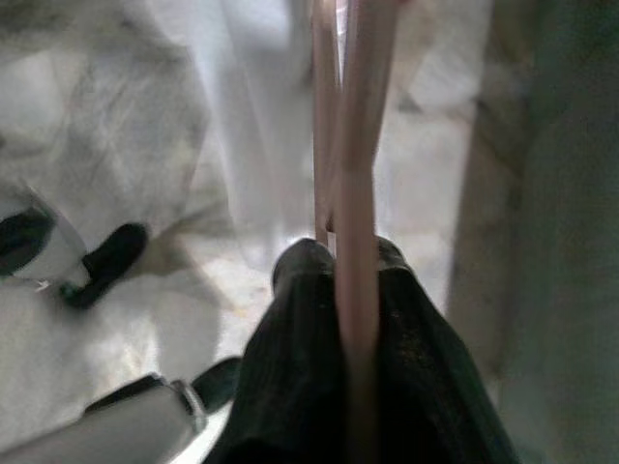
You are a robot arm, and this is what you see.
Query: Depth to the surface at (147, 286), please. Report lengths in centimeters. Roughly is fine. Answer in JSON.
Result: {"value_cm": 71}
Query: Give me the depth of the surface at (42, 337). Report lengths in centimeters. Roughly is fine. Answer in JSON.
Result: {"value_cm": 69}
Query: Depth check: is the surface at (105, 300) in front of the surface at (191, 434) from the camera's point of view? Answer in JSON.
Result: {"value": false}
